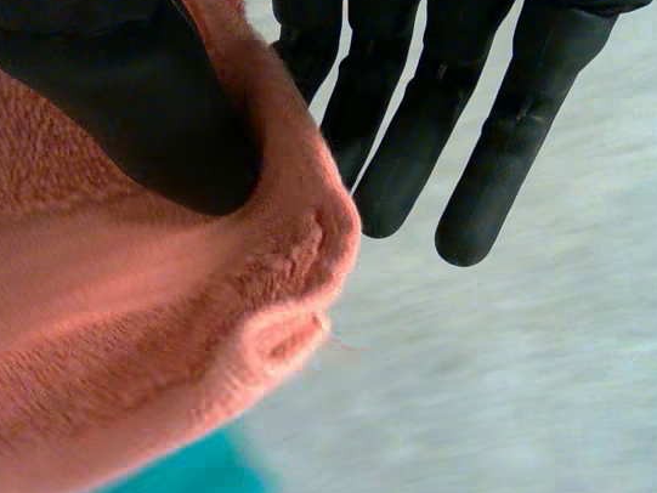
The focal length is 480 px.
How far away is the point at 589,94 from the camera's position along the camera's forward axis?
0.515 m

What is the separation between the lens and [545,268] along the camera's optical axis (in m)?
0.578

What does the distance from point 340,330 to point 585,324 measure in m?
0.306

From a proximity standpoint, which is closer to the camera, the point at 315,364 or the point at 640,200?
the point at 640,200

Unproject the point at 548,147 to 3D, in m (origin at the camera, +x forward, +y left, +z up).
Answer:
(0.538, -0.245, 0.110)

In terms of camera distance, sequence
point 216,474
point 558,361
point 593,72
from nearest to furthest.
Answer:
point 216,474
point 593,72
point 558,361

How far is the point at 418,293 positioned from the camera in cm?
61.6

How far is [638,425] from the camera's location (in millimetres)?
614

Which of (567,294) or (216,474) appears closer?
(216,474)

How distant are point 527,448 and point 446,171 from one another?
1.303 ft

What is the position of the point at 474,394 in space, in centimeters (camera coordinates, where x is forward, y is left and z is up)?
(64.4, -19.5, -19.8)

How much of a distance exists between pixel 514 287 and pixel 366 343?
8.02 inches

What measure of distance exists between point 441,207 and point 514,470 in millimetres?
391

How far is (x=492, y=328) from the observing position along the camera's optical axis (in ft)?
2.007

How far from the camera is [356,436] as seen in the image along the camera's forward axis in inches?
27.56

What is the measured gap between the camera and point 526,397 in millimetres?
631

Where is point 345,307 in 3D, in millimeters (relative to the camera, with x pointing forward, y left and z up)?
(642, -22, -82)

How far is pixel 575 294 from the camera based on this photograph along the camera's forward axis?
0.580 metres

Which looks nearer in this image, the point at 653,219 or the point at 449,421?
the point at 653,219

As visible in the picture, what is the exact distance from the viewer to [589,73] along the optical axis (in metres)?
0.509

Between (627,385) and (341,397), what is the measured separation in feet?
1.204

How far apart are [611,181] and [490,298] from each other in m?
0.189

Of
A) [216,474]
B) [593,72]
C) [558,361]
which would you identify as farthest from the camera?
[558,361]
